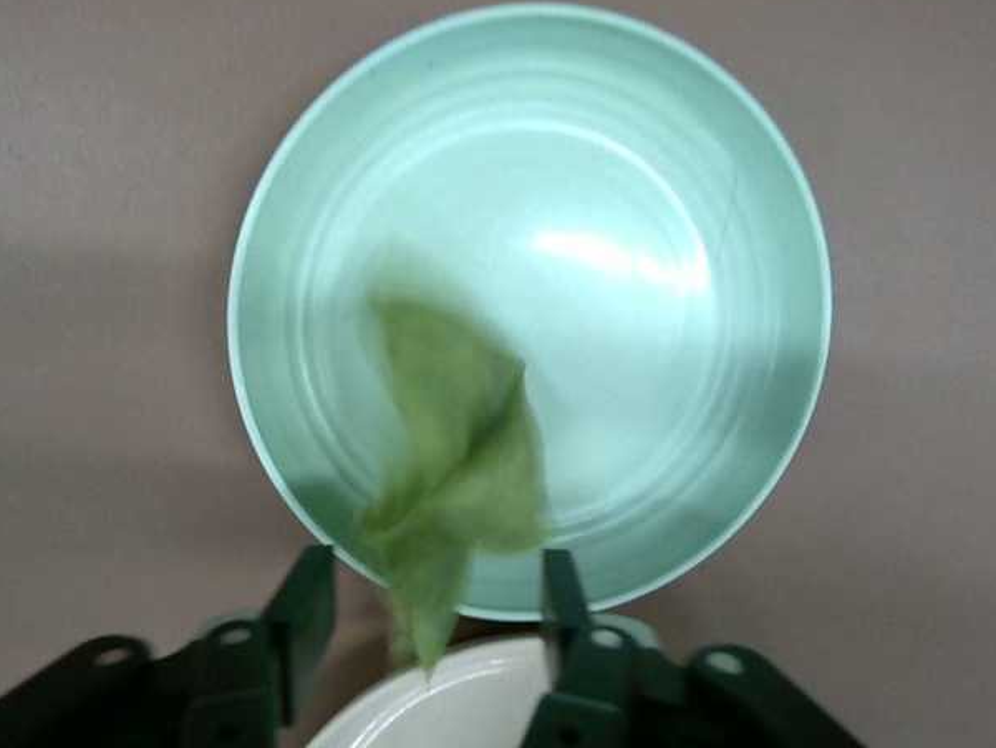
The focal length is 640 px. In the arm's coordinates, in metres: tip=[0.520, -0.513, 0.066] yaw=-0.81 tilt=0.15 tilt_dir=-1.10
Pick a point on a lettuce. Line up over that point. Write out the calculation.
Lettuce: pixel (449, 470)
Spot straight below the gripper: (428, 548)
Error right in the picture ≈ 0.008 m
Error up in the picture ≈ 0.021 m
Picture right, in the arm's axes = (cos(yaw), sin(yaw)) = (cos(-0.81), sin(-0.81)) = (0.689, -0.724)
Picture up, in the arm's axes = (-sin(yaw), cos(yaw)) = (0.724, 0.689)
Move = error right × picture right + error up × picture up = 0.008 × (0.689, -0.724) + 0.021 × (0.724, 0.689) = (0.021, 0.009) m
Goal = tip + move = (0.520, -0.513) + (0.021, 0.009) = (0.541, -0.504) m
Length of the move = √(0.021² + 0.009²) = 0.023 m
Lined up before the move (within 0.02 m)? 0.023 ≥ 0.02, so no
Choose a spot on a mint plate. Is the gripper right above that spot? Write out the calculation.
Mint plate: pixel (769, 201)
Spot straight below the gripper: (428, 548)
Error right in the picture ≈ 0.116 m
Error up in the picture ≈ 0.105 m
Picture right, in the arm's axes = (cos(yaw), sin(yaw)) = (cos(-0.81), sin(-0.81)) = (0.689, -0.724)
Picture up, in the arm's axes = (-sin(yaw), cos(yaw)) = (0.724, 0.689)
Move = error right × picture right + error up × picture up = 0.116 × (0.689, -0.724) + 0.105 × (0.724, 0.689) = (0.156, -0.012) m
Goal = tip + move = (0.520, -0.513) + (0.156, -0.012) = (0.676, -0.525) m
Length of the move = √(0.156² + (-0.012)²) = 0.156 m
Lined up (within 0.02 m)? 0.156 ≥ 0.02, so no
